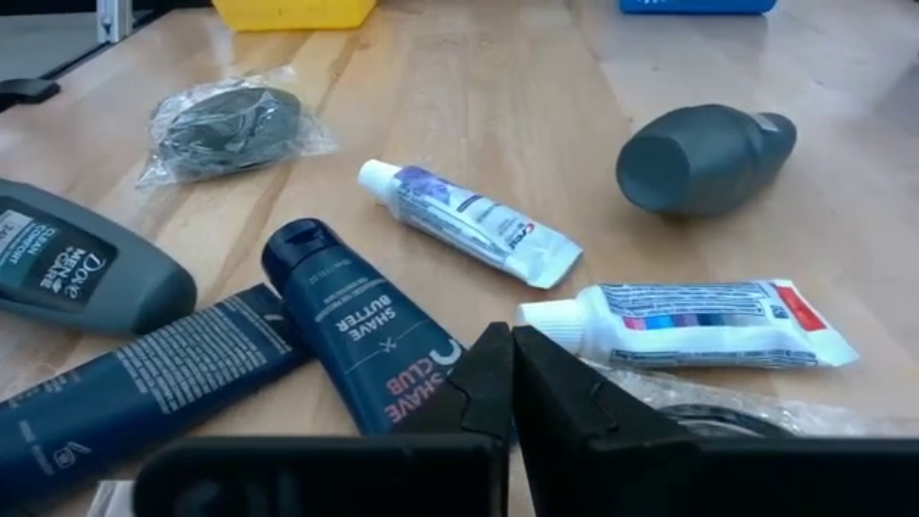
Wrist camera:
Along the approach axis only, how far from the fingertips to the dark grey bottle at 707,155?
8.3 cm.
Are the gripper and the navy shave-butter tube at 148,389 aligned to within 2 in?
No.
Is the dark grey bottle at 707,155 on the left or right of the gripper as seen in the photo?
Right.
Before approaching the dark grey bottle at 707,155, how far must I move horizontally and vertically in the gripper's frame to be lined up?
Right by 8.2 cm; up by 3.2 cm.
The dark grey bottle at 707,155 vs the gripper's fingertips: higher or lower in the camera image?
Higher.
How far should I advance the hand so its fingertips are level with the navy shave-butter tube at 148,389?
1.6 cm.
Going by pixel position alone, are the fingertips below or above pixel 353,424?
Above.
